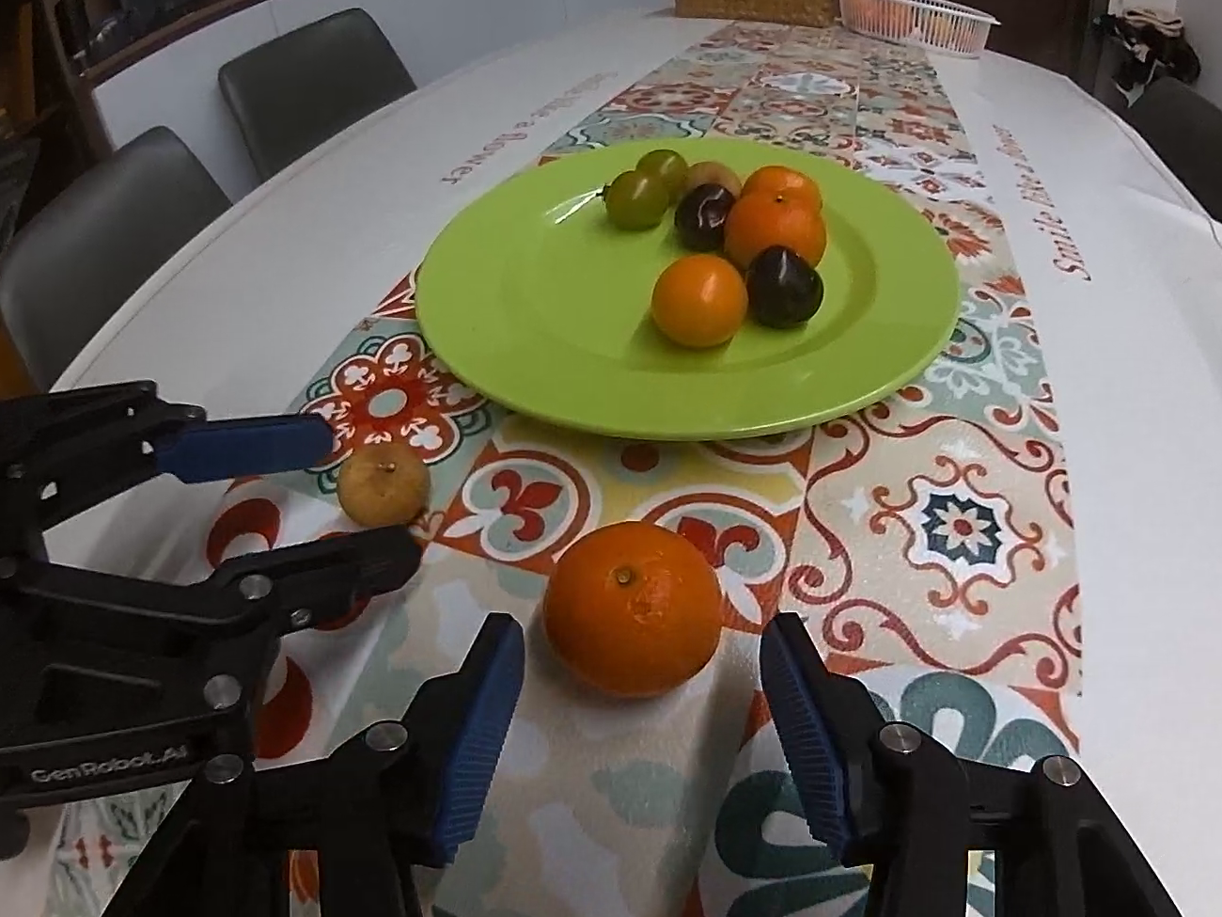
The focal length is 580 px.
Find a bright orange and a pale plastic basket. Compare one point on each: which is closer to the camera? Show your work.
Bright orange: pixel (631, 595), depth ≈ 11.3 cm
Pale plastic basket: pixel (886, 14), depth ≈ 60.0 cm
Comparison: 11.3 < 60.0
Closer to the camera: bright orange
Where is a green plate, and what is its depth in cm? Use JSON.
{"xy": [531, 298], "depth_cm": 22.1}
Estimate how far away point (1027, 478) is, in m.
0.159
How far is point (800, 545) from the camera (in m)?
0.152
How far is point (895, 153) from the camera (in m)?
0.320
